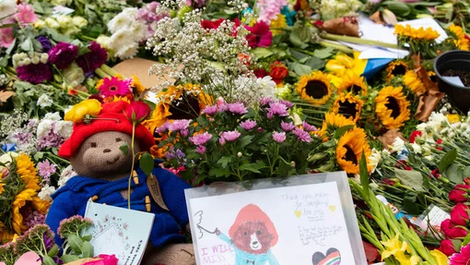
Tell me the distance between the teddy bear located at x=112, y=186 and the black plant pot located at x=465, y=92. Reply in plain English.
Approximately 2.8 ft.
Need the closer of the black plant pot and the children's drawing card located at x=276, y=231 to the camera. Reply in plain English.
That would be the children's drawing card.
